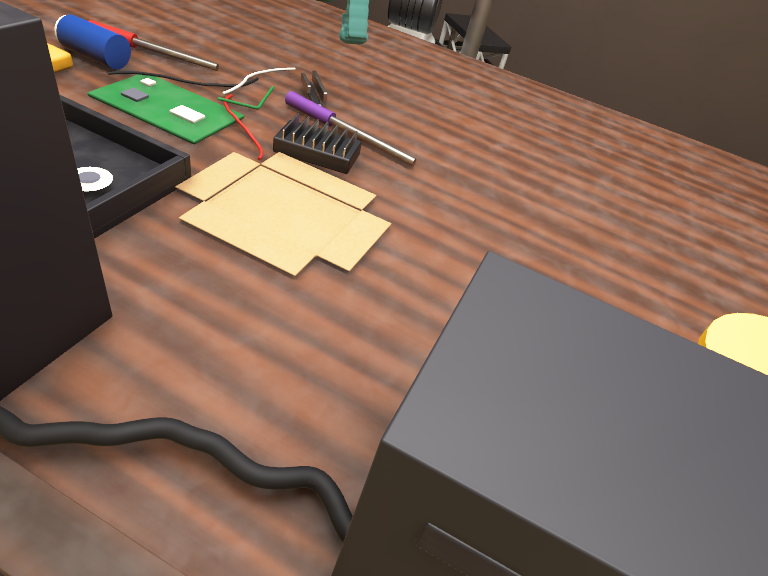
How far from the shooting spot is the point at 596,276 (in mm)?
776

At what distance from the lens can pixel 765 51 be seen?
205.9 centimetres

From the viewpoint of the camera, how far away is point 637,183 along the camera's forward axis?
1025mm

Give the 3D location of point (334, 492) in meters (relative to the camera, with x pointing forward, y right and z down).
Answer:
(0.440, -0.042, 0.173)

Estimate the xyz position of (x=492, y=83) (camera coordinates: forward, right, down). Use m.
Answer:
(1.264, 0.264, -0.497)

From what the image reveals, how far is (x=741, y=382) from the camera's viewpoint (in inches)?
13.56

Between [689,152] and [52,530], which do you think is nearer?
[52,530]

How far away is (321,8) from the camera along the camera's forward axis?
4.663ft

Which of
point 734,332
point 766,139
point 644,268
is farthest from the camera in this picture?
point 766,139

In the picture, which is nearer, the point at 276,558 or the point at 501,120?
the point at 276,558

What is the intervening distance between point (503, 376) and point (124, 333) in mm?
414

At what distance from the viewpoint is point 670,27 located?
2148mm

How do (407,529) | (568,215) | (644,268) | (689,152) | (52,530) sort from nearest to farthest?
(407,529) < (52,530) < (644,268) < (568,215) < (689,152)

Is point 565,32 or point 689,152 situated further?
point 565,32

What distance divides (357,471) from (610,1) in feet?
7.863

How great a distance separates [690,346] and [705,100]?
2369 mm

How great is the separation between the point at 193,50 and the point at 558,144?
779 mm

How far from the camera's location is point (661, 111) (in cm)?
233.4

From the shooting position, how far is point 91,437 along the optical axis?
16.79 inches

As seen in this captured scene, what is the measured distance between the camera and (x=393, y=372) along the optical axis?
57.4cm

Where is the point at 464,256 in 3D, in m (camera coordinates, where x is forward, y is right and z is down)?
(0.749, 0.116, -0.045)

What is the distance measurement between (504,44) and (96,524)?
175.5 cm

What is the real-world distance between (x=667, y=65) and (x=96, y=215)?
2.399 m
